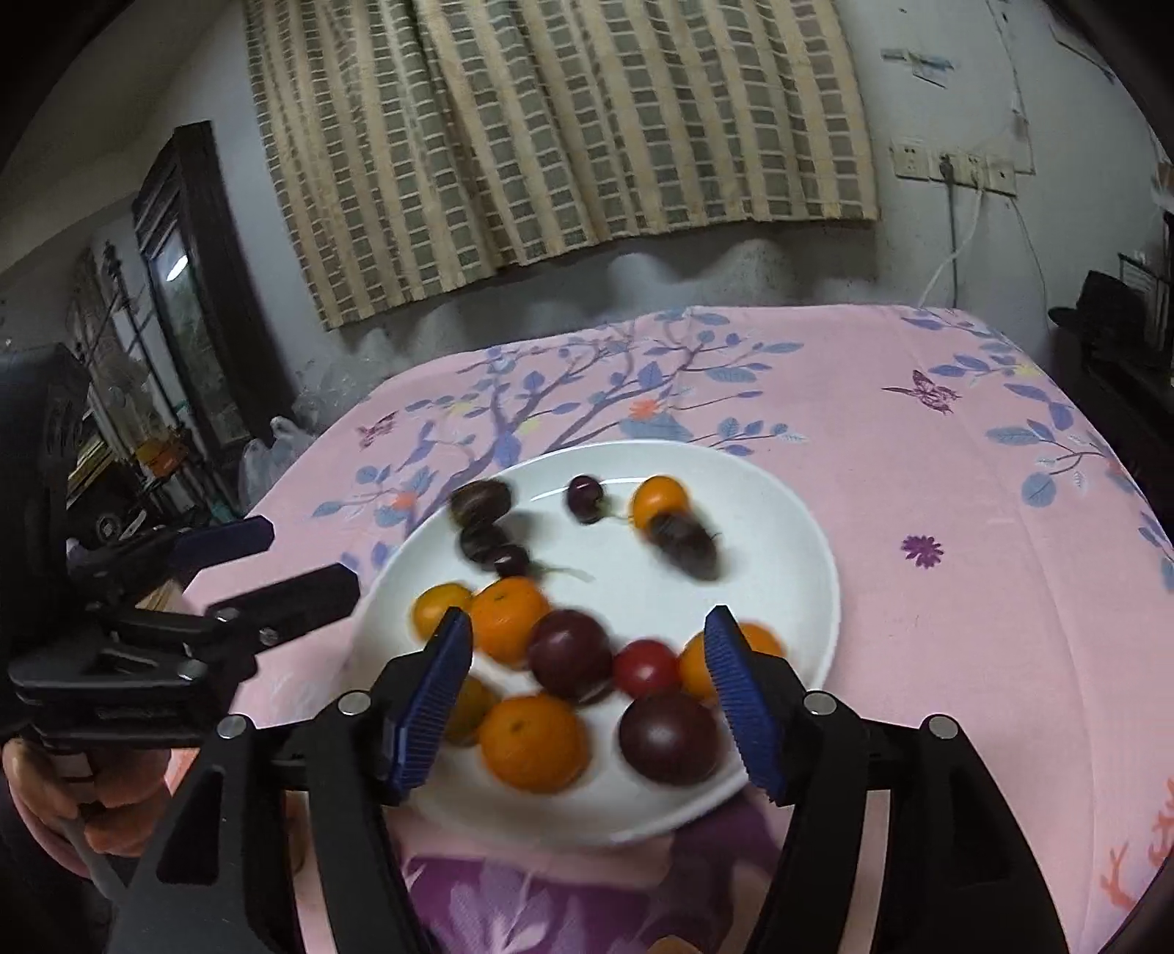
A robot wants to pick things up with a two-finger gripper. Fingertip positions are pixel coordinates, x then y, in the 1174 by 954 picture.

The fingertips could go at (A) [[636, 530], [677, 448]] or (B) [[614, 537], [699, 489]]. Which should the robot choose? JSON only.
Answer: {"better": "B", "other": "finger_hits_object"}

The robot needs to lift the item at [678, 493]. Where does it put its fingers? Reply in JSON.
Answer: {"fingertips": [[659, 587], [694, 484]]}

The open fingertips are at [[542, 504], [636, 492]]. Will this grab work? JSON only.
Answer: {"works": true}

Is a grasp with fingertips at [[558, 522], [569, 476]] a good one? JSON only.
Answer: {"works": false, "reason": "slips"}

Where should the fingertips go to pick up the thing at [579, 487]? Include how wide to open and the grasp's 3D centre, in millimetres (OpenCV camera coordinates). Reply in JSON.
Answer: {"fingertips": [[556, 506], [617, 506]], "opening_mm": 42, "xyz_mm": [-3, 4, 291]}

